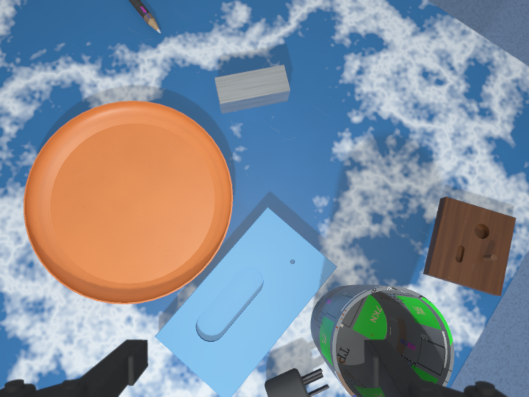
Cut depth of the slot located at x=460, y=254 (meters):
0.004
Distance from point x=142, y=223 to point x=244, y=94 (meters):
0.137
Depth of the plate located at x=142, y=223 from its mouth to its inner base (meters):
0.012
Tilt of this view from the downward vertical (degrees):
10
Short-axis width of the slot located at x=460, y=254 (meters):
0.006
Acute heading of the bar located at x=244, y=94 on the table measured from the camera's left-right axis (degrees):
13
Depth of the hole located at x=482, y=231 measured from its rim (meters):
0.008
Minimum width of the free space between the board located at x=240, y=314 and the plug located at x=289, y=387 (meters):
0.013
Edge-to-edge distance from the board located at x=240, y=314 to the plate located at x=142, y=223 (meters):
0.005
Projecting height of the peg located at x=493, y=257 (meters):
0.012
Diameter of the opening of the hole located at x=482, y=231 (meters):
0.013
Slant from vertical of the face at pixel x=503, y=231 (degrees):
90
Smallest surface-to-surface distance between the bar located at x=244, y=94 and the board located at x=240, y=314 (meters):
0.092
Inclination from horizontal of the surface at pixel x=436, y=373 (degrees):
90
